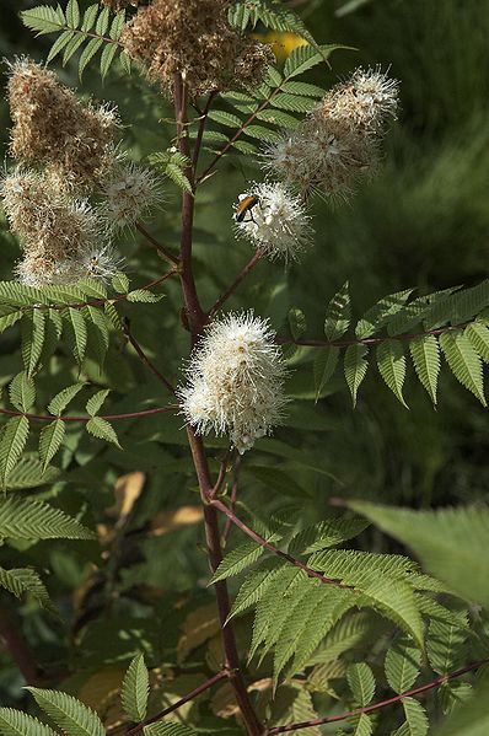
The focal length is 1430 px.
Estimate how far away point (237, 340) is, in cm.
76.0
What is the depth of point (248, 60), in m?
0.757
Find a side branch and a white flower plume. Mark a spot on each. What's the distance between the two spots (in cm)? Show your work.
Side branch: at (273, 547), depth ≈ 76.4 cm
White flower plume: at (235, 381), depth ≈ 75.4 cm
Offset across the image ≈ 9.1 cm
Depth offset = 76.4 - 75.4 = 1.0 cm
Total distance = √(offset across the image² + depth offset²) = √(9.1² + 1.0²) = 9.2 cm
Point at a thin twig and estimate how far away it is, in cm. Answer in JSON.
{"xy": [375, 339], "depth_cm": 79.3}
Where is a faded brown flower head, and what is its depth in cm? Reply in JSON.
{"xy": [337, 137], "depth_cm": 78.8}
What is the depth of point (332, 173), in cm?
79.8
